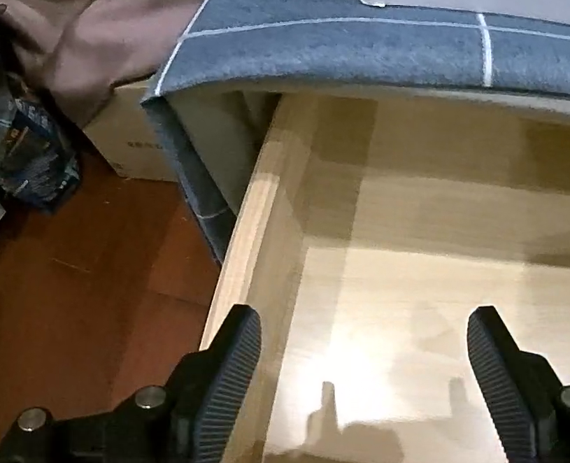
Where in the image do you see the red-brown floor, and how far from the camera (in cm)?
[90, 309], 65.3 cm

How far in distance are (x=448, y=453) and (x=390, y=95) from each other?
0.19 meters

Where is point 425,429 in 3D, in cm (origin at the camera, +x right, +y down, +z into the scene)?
(7.2, 11.0, 20.8)

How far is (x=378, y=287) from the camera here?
0.25 metres

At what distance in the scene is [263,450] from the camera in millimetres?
222

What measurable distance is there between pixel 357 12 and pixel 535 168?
184mm

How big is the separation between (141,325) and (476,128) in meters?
0.54

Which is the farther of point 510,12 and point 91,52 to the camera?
point 91,52

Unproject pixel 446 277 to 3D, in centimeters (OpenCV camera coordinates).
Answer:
(9.5, 2.8, 24.2)

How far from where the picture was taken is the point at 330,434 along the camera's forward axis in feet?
0.72

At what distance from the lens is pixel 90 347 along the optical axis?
0.62 m

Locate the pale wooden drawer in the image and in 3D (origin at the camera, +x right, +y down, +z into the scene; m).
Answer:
[258,218], at (-0.013, -0.006, 0.204)

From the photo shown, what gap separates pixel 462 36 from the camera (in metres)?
0.13

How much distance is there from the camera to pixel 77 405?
0.59 metres

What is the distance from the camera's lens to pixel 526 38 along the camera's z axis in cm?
12.9

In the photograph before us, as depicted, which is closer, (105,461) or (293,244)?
(105,461)

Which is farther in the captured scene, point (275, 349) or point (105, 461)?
point (275, 349)

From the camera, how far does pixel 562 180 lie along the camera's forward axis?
25.0 cm

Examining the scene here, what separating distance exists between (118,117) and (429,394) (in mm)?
536
